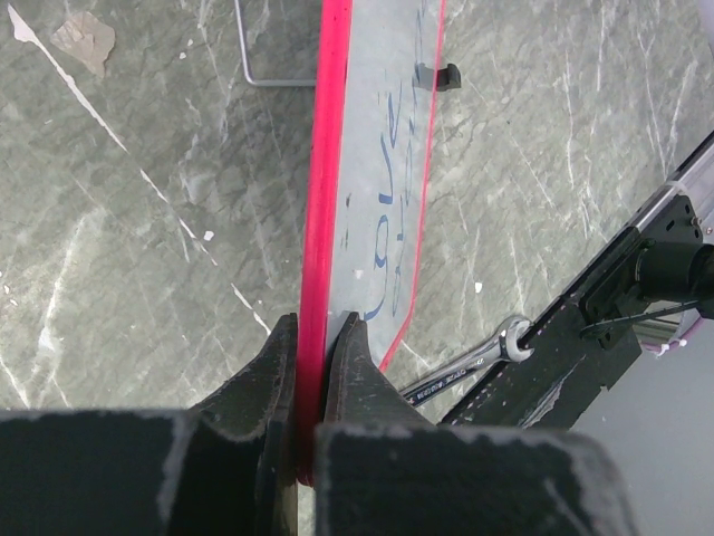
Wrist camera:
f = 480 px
is point x=140, y=347 closer than 7 inches to the camera
No.

how far apart point x=604, y=126 and point x=0, y=122
Measure in inches.
20.5 inches.

From where this photo was taken, how far away is point x=353, y=332 in inches?
5.0 inches.

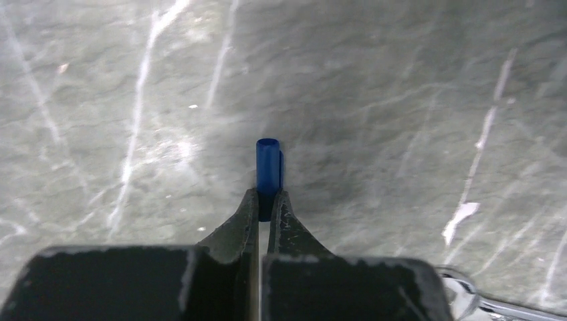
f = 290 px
is point x=428, y=171 closer than 4 inches to the camera
No.

how far apart point x=380, y=241 and point x=395, y=53
Measure in inches.
4.2 inches.

From where this photo was taken, how far away is point x=101, y=71 in inches?
4.8 inches.

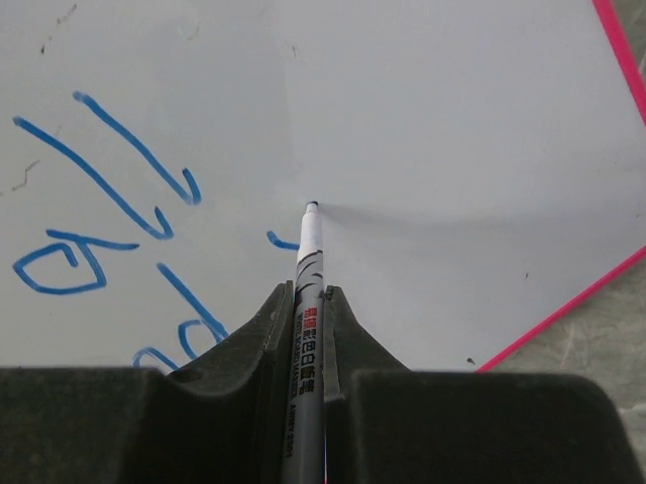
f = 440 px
is point x=436, y=251 closer than 20 inches to the camera
Yes.

how far apart point x=331, y=199 and point x=564, y=225
Measure in inches.
4.9 inches.

From where this photo was taken, how far away is point x=497, y=180 in inches?
7.8 inches.

